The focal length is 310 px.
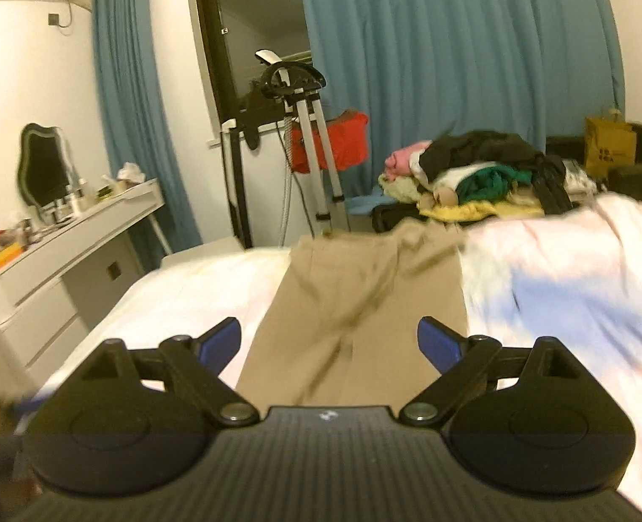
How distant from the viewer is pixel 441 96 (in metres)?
1.267

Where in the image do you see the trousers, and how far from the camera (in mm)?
(367, 306), 385 mm

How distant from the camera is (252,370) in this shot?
0.327 metres

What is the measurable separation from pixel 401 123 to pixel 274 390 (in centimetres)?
139.3

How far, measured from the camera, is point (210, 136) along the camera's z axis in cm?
165.5

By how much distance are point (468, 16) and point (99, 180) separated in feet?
7.525

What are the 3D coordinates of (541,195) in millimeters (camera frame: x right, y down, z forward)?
(803, -234, 918)

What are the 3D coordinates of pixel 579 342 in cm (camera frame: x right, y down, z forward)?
(28.9, 9.6, 25.3)

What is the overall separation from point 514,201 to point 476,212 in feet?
0.588

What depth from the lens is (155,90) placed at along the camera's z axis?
1.477m

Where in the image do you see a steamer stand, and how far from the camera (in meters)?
[312, 145], 0.966 meters

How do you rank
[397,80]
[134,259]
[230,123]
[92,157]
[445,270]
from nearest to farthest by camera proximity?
[445,270], [230,123], [397,80], [92,157], [134,259]

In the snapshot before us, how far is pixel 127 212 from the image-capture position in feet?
4.619

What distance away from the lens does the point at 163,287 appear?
21.48 inches

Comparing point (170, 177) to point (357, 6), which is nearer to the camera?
point (357, 6)

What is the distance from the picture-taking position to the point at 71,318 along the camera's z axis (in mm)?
1108

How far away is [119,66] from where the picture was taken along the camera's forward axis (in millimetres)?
1379

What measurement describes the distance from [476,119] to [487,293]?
1.276 metres
